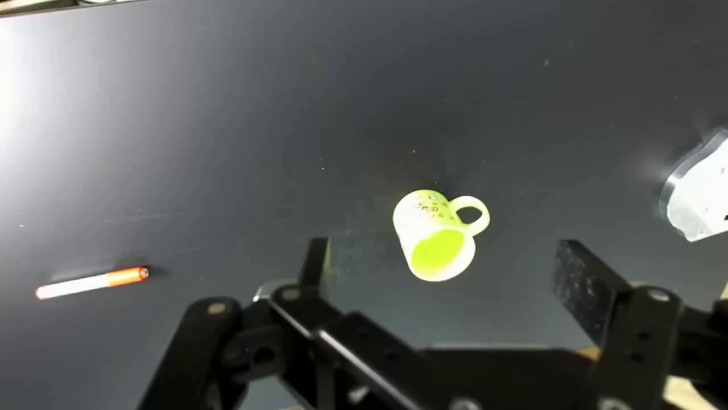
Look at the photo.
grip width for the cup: 10.5 centimetres
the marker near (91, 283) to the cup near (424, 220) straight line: 44.9 centimetres
